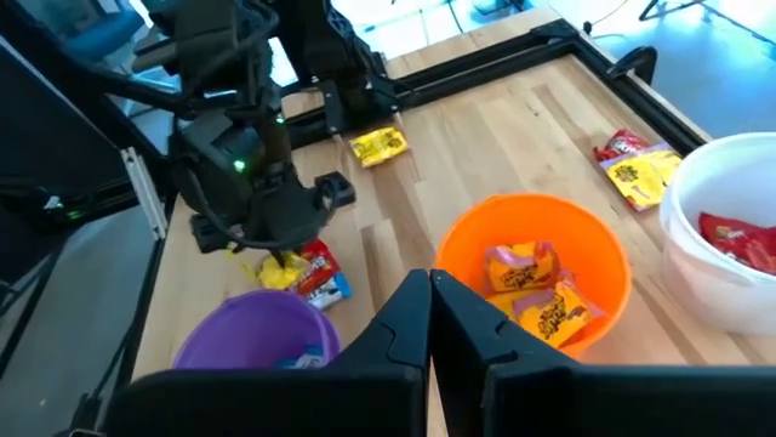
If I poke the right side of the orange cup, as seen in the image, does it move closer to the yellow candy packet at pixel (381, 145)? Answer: yes
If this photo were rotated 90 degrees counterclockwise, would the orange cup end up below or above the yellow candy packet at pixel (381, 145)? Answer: above
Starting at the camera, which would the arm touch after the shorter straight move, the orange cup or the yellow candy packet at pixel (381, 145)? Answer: the orange cup
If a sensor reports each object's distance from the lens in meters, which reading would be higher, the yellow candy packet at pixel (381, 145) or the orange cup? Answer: the yellow candy packet
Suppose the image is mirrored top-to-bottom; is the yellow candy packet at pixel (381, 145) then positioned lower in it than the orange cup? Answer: yes
